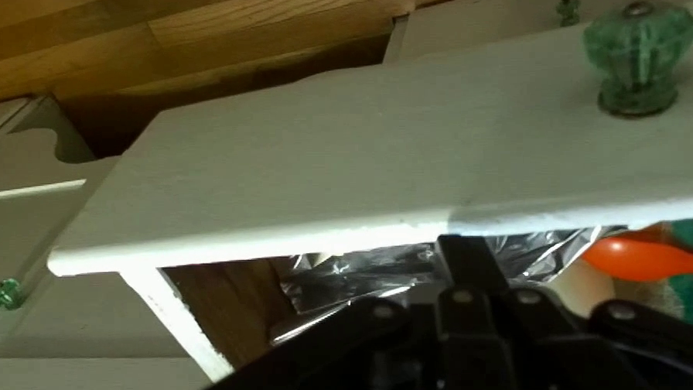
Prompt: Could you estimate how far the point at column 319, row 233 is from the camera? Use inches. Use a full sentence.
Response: The point at column 319, row 233 appears at a camera distance of 7.3 inches.

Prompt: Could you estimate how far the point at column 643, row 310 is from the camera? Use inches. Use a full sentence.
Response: The point at column 643, row 310 appears at a camera distance of 4.7 inches.

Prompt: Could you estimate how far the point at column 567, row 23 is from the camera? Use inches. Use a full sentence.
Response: The point at column 567, row 23 appears at a camera distance of 27.8 inches.

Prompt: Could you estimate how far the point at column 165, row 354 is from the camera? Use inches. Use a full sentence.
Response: The point at column 165, row 354 appears at a camera distance of 20.3 inches.

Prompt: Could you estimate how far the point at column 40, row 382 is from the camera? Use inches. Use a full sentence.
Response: The point at column 40, row 382 appears at a camera distance of 20.7 inches.

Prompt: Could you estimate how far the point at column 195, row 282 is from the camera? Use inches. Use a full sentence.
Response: The point at column 195, row 282 appears at a camera distance of 10.3 inches.

